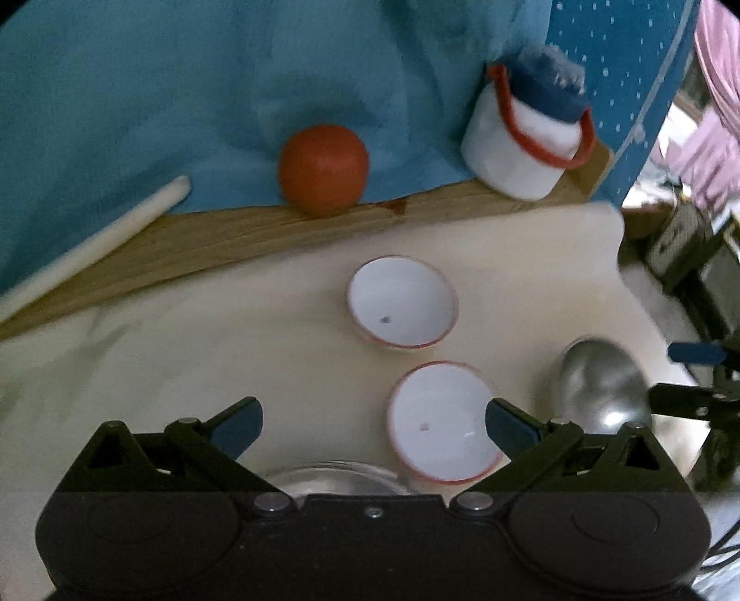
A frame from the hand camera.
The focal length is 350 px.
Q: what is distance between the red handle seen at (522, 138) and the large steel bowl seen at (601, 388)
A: About 213 millimetres
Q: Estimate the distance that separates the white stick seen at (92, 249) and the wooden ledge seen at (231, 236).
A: About 115 millimetres
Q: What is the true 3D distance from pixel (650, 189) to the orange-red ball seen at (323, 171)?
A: About 1963 millimetres
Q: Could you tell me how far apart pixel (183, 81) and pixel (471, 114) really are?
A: About 276 millimetres
